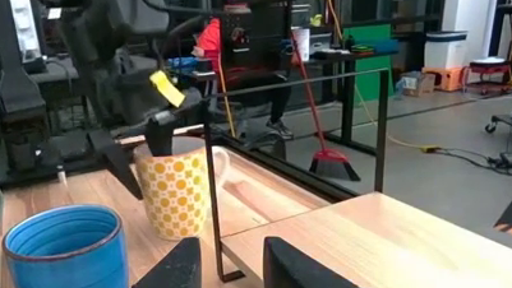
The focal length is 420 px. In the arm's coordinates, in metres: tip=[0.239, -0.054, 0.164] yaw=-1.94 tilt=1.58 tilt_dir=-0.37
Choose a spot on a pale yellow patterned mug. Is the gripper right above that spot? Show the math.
Pale yellow patterned mug: pixel (178, 191)
Spot straight below the gripper: below the picture
Gap right in the picture ≈ -0.039 m
Gap up in the picture ≈ 0.326 m
Picture right, in the arm's axes = (cos(yaw), sin(yaw)) = (cos(-1.94), sin(-1.94)) = (-0.361, -0.933)
Picture up, in the arm's axes = (-sin(yaw), cos(yaw)) = (0.933, -0.361)
Move = gap right × picture right + gap up × picture up = -0.039 × (-0.361, -0.933) + 0.326 × (0.933, -0.361) = (0.318, -0.081) m
Target = tip + move = (0.239, -0.054) + (0.318, -0.081) = (0.557, -0.135) m
Length of the move = √(0.318² + (-0.081)²) = 0.328 m
Lined up (within 0.02 m)? 0.328 ≥ 0.02, so no
